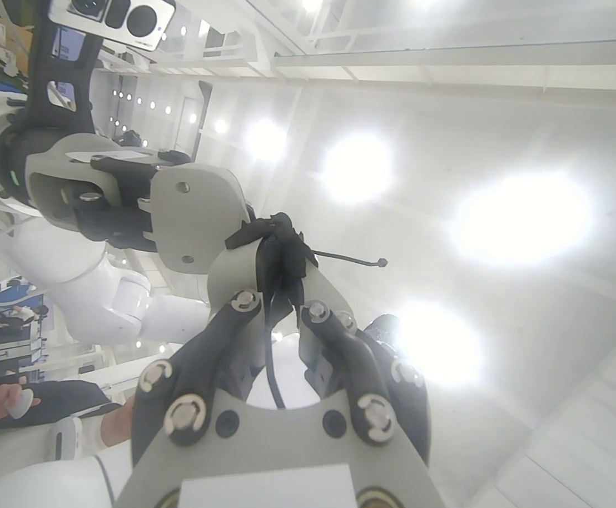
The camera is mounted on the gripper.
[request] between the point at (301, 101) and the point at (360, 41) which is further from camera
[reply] point at (301, 101)
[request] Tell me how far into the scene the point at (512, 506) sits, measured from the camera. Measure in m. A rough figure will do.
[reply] 4.4
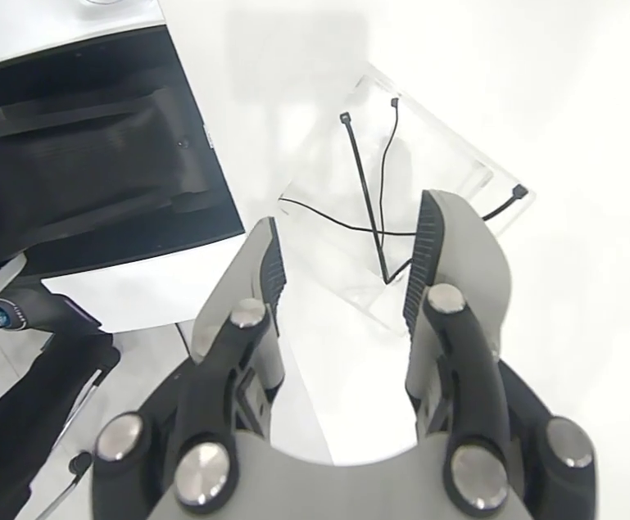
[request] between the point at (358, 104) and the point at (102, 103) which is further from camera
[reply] point at (102, 103)
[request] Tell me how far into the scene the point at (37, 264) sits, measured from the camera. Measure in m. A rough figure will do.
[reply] 0.6
